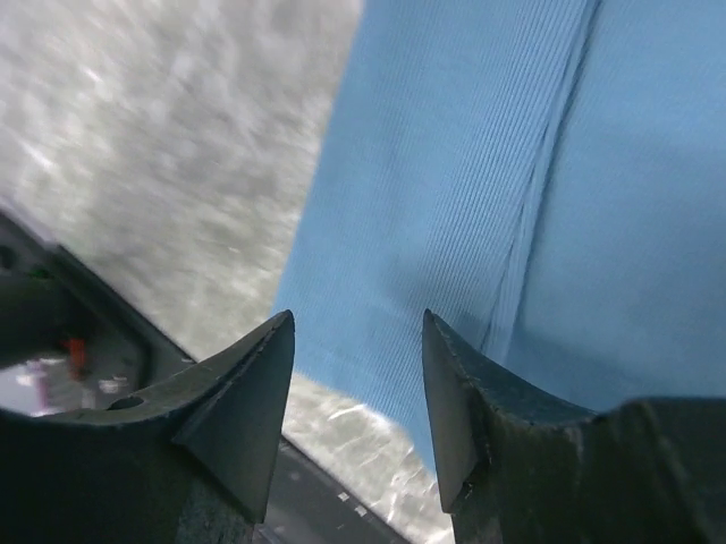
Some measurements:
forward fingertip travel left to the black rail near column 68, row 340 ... 7.6 centimeters
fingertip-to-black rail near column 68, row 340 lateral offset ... Left by 20.7 centimeters
